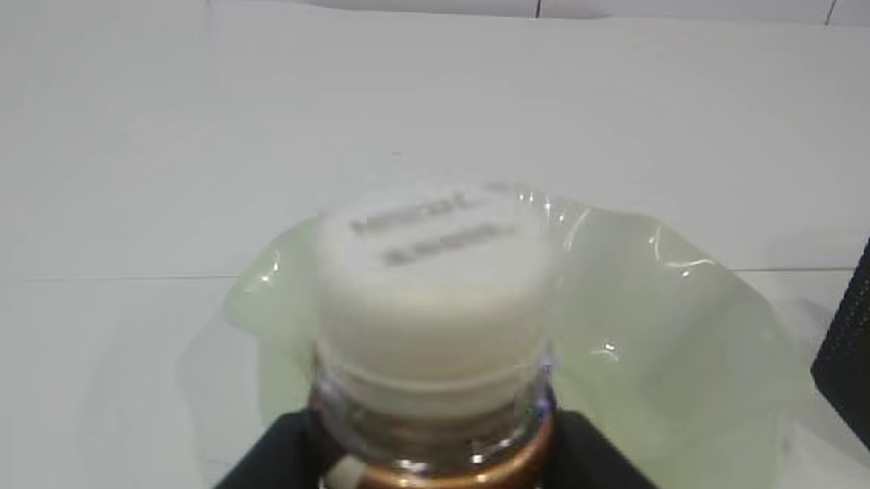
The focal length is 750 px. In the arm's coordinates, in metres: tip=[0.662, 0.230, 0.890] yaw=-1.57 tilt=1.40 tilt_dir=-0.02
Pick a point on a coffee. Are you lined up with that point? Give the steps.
Coffee: pixel (435, 292)
Going straight down, the gripper lands at: (431, 465)
Error right in the picture ≈ -0.005 m
Error up in the picture ≈ -0.017 m (measured in the arm's xy plane; from this camera angle, the point appears above the landing spot)
Picture right, in the arm's axes = (cos(yaw), sin(yaw)) = (cos(-1.57), sin(-1.57)) = (0.001, -1.000)
Picture up, in the arm's axes = (-sin(yaw), cos(yaw)) = (1.000, 0.001)
Move = error right · picture right + error up · picture up = -0.005 · (0.001, -1.000) + (-0.017) · (1.000, 0.001) = (-0.017, 0.005) m
Goal = tip + move = (0.662, 0.230) + (-0.017, 0.005) = (0.645, 0.235) m
Length of the move = √((-0.017)² + 0.005²) = 0.018 m
Lined up (within 0.02 m)? 0.018 < 0.02, so yes
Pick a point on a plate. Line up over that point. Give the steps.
Plate: pixel (692, 269)
Going straight down, the gripper lands at: (431, 465)
Error right in the picture ≈ 0.129 m
Error up in the picture ≈ 0.204 m
Picture right, in the arm's axes = (cos(yaw), sin(yaw)) = (cos(-1.57), sin(-1.57)) = (0.001, -1.000)
Picture up, in the arm's axes = (-sin(yaw), cos(yaw)) = (1.000, 0.001)
Move = error right · picture right + error up · picture up = 0.129 · (0.001, -1.000) + 0.204 · (1.000, 0.001) = (0.204, -0.129) m
Goal = tip + move = (0.662, 0.230) + (0.204, -0.129) = (0.866, 0.101) m
Length of the move = √(0.204² + (-0.129)²) = 0.241 m
Already lined up (within 0.02 m)? 0.241 ≥ 0.02, so no
